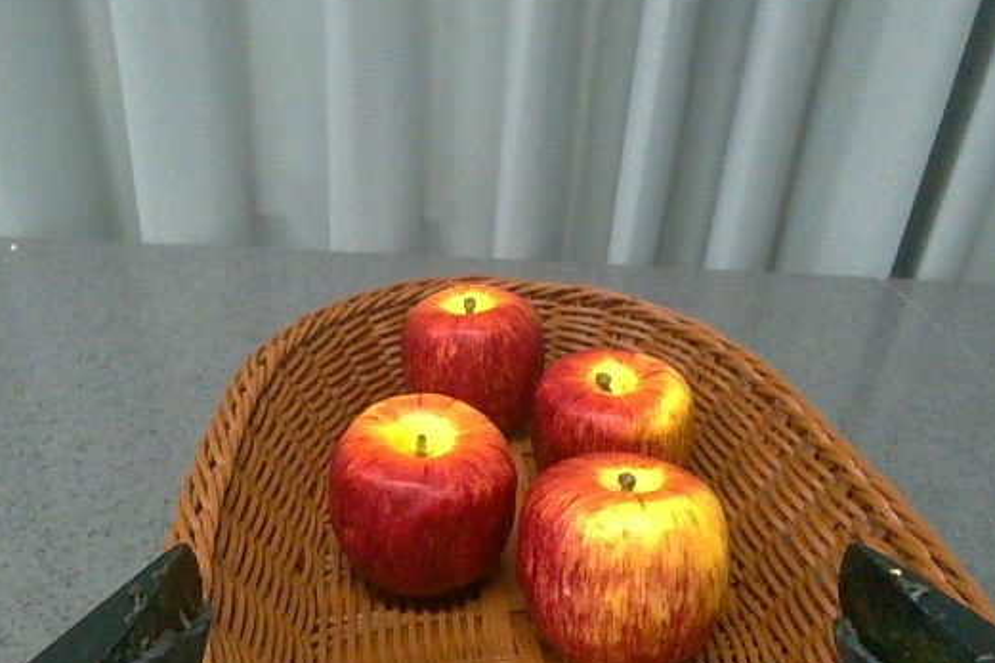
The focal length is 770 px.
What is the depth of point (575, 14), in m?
0.582
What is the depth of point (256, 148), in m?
0.668
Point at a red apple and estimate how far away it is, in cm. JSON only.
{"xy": [602, 398], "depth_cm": 30.6}
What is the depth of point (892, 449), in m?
0.411
